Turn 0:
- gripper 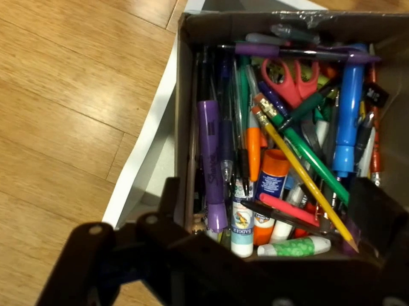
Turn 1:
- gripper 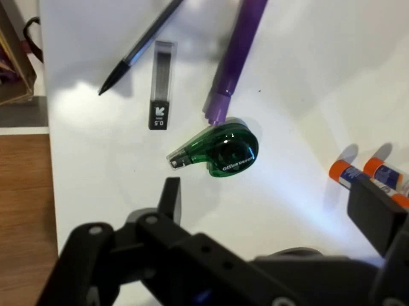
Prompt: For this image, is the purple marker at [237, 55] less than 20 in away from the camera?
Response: yes

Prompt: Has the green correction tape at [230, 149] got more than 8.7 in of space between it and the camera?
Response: yes

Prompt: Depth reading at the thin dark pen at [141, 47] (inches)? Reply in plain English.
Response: Estimated at 9.1 in.

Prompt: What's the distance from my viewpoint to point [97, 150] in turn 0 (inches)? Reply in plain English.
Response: Estimated at 31.6 in.

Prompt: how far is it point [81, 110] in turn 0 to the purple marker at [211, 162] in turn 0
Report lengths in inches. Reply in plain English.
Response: I'd say 24.4 in.

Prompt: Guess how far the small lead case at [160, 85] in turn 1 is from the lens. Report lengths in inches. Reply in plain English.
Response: 10.0 in or so.

